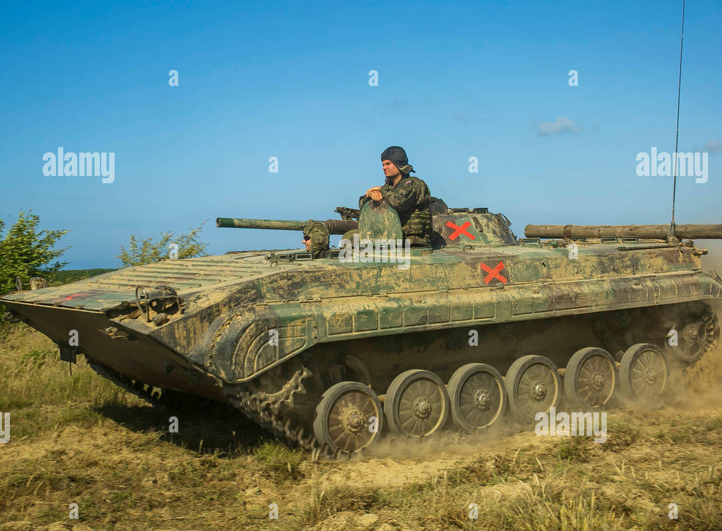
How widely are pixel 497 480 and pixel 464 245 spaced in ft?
12.1

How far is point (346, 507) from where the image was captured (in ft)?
18.6

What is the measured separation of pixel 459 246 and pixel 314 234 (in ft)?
7.00

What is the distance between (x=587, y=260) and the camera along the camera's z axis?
29.5ft

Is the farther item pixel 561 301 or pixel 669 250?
pixel 669 250

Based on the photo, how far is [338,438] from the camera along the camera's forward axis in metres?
6.91

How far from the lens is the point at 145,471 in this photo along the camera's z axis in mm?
6783

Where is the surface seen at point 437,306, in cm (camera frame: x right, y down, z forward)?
(77, 41, 735)

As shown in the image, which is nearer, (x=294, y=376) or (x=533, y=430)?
(x=294, y=376)

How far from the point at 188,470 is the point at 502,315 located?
3.53 m

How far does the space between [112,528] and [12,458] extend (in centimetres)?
242

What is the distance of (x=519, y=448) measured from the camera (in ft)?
24.0

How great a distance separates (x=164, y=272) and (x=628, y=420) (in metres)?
5.56

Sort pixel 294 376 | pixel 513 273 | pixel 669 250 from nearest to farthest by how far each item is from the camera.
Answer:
pixel 294 376, pixel 513 273, pixel 669 250

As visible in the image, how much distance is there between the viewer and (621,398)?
9.15 metres

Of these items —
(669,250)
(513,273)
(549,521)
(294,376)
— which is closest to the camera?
(549,521)

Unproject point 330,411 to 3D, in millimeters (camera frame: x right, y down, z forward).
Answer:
(-288, 1357, 6839)

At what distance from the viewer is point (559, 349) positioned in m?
9.08

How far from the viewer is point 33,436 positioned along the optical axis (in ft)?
26.5

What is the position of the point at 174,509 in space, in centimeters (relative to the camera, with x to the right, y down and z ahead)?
(-149, 195, 587)

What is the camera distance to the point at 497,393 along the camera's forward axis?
26.4 feet

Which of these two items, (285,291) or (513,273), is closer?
(285,291)

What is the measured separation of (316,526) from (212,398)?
2155mm
